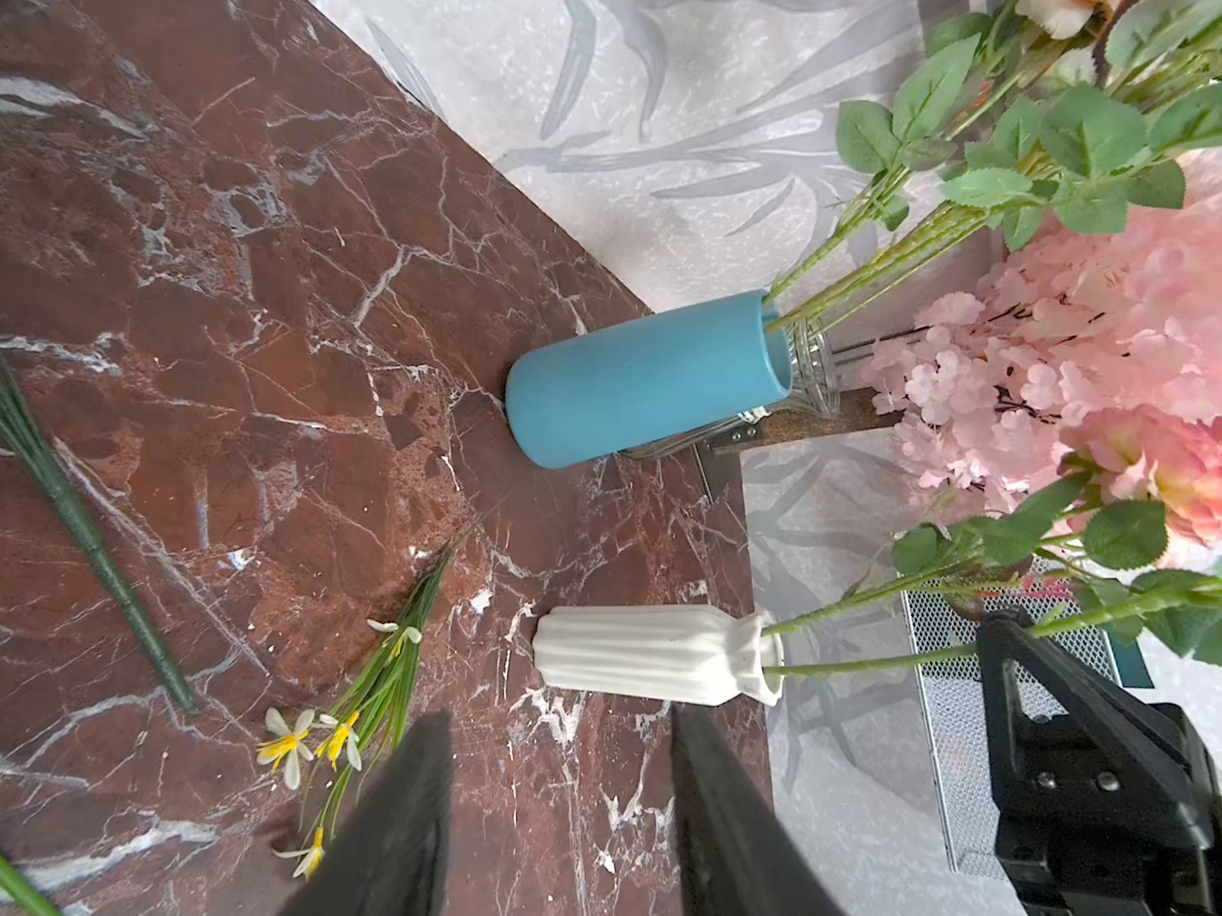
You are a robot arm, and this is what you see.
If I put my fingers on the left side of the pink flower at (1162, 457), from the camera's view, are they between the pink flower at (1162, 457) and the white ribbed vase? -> yes
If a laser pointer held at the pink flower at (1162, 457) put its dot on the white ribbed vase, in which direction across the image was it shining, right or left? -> left
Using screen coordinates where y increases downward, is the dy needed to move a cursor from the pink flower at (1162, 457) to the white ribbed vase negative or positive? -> positive
